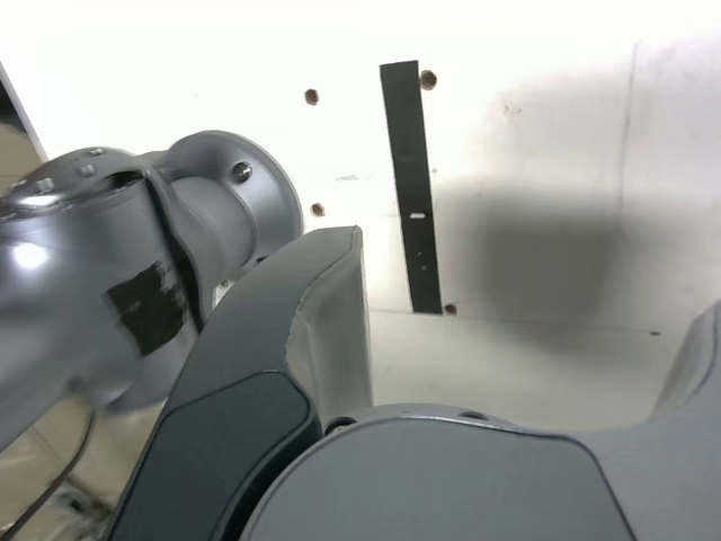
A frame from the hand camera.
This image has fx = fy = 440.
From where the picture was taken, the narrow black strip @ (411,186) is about 24 centimeters away.
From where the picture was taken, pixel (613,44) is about 18 centimeters away.
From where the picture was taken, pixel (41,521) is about 274 centimeters away.
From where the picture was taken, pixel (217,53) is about 24 centimeters away.
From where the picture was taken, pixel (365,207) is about 26 centimeters away.
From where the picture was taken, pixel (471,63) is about 20 centimeters away.
